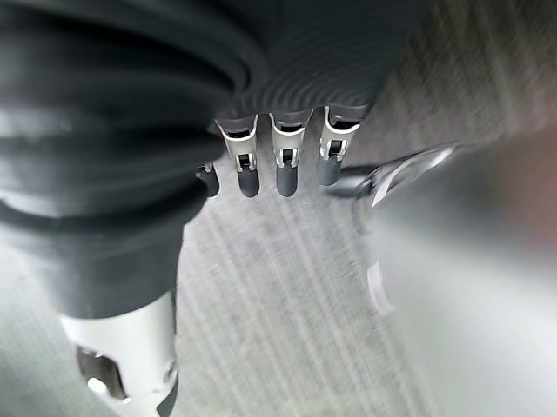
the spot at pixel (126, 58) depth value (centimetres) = 4.5
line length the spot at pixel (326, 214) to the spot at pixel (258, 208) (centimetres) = 16.8
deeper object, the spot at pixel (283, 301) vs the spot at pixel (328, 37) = spot at pixel (283, 301)
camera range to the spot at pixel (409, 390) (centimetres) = 72.5
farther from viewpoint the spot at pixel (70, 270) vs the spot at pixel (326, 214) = spot at pixel (326, 214)
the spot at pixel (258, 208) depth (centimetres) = 69.3
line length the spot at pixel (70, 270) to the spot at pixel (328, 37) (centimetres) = 7.9
